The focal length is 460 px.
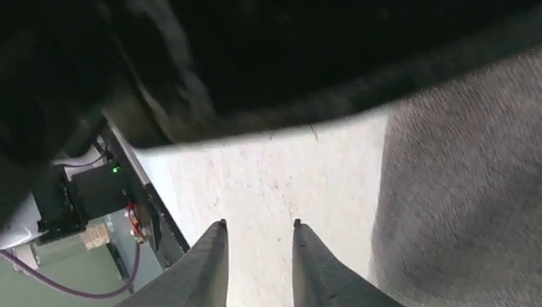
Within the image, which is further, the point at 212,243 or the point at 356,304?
the point at 212,243

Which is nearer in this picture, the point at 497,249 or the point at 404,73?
the point at 404,73

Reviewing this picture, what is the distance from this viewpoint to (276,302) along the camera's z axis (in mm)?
287

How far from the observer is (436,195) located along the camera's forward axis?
141 millimetres

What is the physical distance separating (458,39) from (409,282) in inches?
5.44

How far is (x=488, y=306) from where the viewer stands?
13.4 cm

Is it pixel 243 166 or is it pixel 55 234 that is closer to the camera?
pixel 243 166

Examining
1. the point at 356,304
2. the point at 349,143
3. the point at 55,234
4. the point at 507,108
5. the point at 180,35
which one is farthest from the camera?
the point at 55,234

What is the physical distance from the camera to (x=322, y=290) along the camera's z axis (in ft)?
0.28

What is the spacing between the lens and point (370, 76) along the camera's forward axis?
1.69 inches

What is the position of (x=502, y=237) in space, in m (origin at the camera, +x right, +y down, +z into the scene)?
(0.063, 0.023, 0.124)

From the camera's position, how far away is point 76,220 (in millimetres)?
539

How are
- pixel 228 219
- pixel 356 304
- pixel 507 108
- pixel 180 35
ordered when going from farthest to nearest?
pixel 228 219, pixel 507 108, pixel 356 304, pixel 180 35

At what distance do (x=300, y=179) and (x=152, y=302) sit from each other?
0.448 feet

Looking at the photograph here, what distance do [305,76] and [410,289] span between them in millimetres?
142

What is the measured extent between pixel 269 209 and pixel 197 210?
0.14m

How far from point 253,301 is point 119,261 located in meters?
0.83

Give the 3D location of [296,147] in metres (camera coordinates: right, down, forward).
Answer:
(0.011, -0.002, 0.206)

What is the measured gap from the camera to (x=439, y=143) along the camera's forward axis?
0.13m

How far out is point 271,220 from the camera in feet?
0.83

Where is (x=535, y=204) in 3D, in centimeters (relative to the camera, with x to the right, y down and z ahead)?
(6.6, 1.3, 11.3)

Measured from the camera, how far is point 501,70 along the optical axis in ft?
0.36
